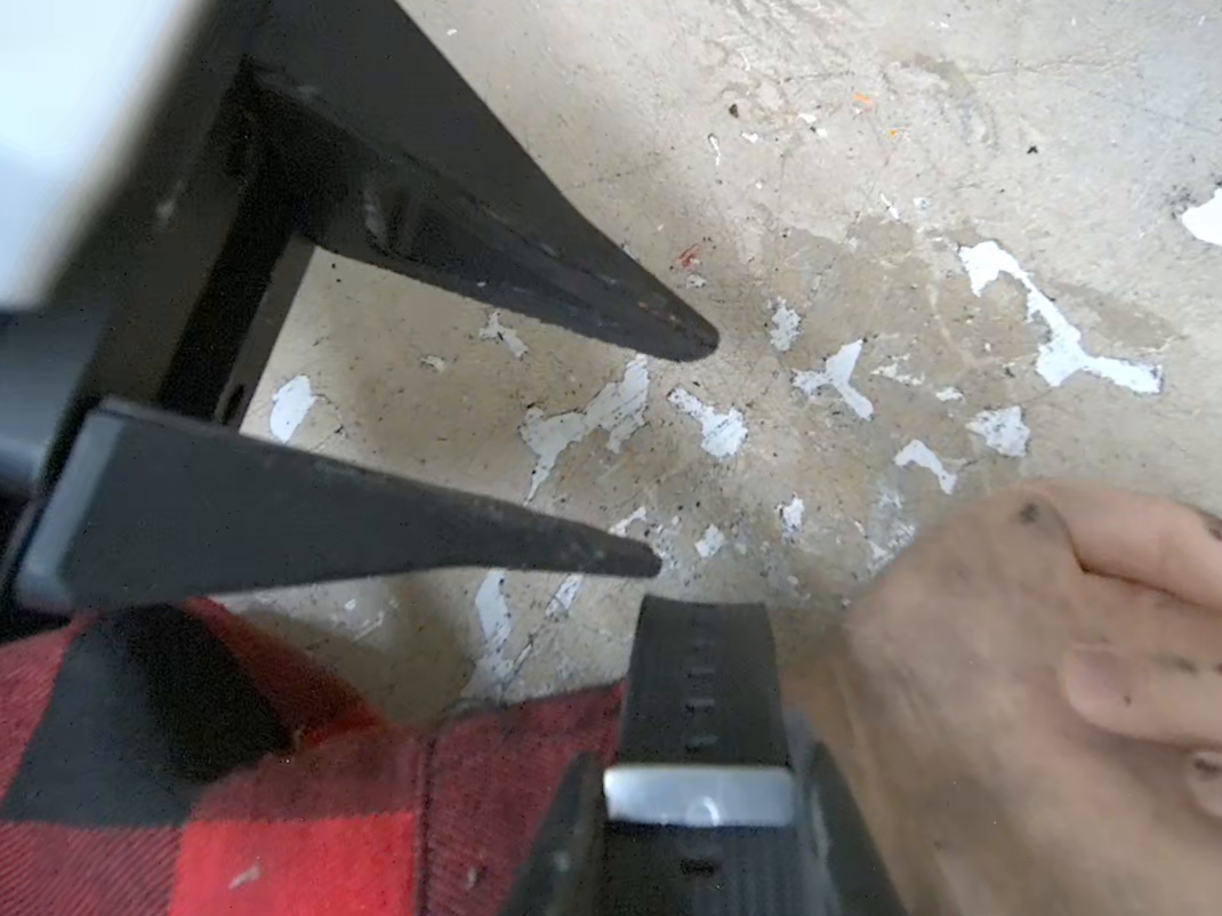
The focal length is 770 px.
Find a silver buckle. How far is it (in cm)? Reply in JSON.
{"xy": [697, 794], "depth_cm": 8.7}
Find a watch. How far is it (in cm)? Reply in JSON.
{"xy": [701, 702], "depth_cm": 10.1}
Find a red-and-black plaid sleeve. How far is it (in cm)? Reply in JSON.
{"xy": [75, 854], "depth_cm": 10.5}
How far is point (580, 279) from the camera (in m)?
0.12
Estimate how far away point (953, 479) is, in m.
0.20
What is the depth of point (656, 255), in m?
0.23
